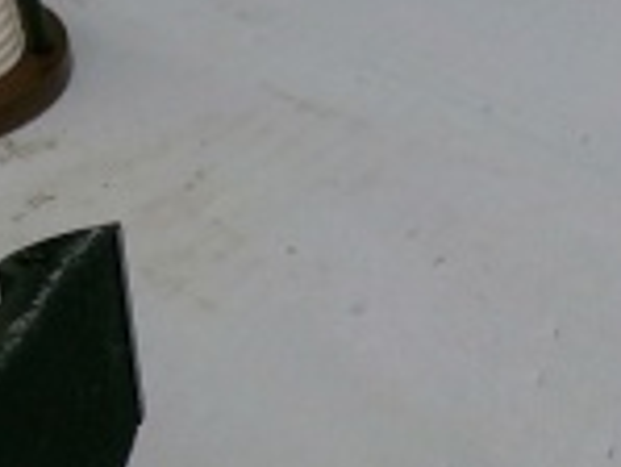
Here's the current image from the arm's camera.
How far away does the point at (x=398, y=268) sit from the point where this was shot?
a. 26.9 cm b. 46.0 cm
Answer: a
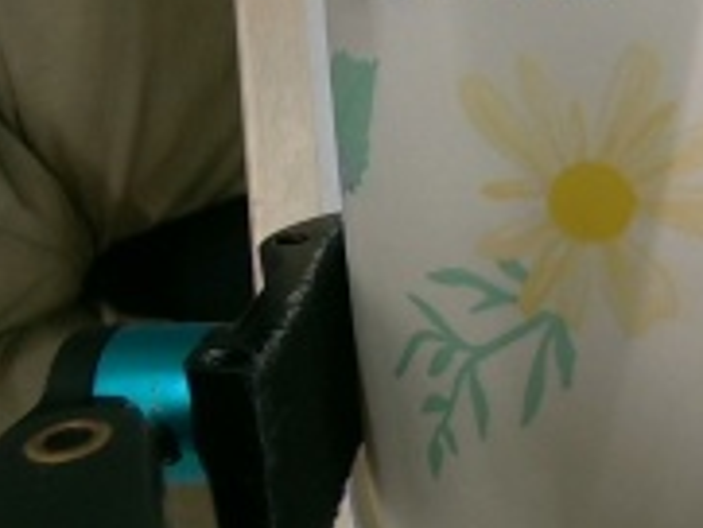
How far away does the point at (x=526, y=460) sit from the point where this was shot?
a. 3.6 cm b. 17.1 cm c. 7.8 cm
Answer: c
